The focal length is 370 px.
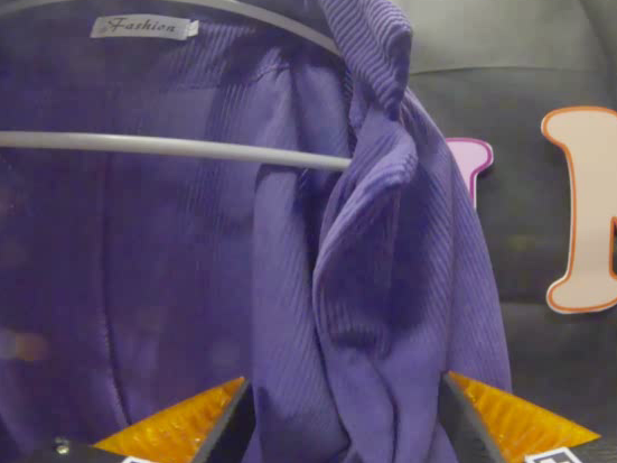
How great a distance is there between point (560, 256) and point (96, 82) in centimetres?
49.7

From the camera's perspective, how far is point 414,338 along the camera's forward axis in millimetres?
140

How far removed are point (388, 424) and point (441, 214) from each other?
106 millimetres

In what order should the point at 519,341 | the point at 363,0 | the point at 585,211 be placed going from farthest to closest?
the point at 519,341 > the point at 585,211 > the point at 363,0

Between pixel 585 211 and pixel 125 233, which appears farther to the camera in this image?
pixel 585 211

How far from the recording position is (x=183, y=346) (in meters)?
0.149

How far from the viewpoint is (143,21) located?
0.429ft

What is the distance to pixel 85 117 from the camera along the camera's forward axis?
13.0cm

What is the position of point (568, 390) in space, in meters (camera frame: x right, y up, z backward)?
(0.343, -0.246, -0.340)

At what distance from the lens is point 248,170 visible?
153mm

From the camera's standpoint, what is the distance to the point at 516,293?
1.320 feet

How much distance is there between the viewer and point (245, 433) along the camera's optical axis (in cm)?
11.7

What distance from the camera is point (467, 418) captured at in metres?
0.095

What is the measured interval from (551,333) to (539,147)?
0.282 metres

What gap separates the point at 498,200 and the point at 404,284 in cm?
35.4

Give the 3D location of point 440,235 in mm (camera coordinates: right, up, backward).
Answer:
(55, -2, -143)

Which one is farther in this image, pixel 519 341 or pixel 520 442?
pixel 519 341

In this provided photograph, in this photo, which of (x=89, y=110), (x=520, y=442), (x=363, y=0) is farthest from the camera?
(x=89, y=110)

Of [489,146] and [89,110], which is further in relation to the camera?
[489,146]

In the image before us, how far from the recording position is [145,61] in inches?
5.47

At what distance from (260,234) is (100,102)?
102 millimetres

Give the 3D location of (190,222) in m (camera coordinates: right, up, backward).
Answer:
(-0.052, 0.004, -0.151)

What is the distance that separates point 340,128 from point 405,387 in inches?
5.27
